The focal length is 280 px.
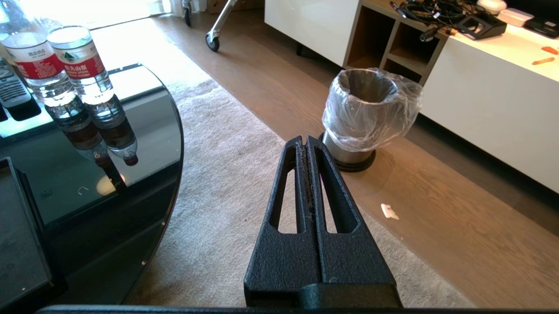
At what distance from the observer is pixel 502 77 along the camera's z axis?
86.2 centimetres

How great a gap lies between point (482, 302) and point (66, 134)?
1062 mm

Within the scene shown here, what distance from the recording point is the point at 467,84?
95.2 cm

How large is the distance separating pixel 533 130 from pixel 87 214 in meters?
1.159

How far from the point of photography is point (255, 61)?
1561mm

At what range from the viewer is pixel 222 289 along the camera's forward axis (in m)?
0.763

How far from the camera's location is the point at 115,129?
0.494 meters

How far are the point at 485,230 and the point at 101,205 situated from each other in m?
1.085

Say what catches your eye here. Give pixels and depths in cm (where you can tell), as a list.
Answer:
- trash bin (368, 109): 84.2 cm
- black tray (17, 253)

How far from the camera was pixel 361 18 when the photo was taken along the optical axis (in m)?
1.172

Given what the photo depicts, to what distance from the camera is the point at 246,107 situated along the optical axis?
50.70 inches

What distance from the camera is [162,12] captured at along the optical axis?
191.1 cm

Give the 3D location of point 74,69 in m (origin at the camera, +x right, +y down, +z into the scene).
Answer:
(-0.335, -0.155, 0.464)

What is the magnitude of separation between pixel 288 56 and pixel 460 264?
1.284 meters

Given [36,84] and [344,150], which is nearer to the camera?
[36,84]

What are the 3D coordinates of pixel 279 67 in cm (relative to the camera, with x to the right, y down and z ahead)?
(0.3, -52.1, 153.5)

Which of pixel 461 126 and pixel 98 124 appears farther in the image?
pixel 461 126

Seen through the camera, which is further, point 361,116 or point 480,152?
point 480,152
